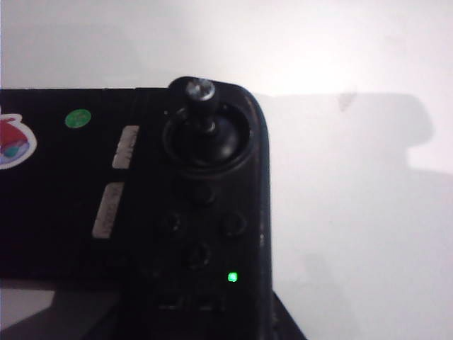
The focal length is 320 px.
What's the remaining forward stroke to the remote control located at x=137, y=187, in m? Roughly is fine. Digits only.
0.02
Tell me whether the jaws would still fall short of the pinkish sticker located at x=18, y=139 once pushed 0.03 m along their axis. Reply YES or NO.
YES
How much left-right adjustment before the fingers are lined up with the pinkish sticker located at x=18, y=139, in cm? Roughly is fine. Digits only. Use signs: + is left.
+8
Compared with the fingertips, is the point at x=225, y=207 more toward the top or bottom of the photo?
top
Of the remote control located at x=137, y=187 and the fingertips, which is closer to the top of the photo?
the remote control located at x=137, y=187
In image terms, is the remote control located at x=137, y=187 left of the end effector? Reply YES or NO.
YES
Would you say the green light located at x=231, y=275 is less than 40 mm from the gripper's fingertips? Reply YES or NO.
YES
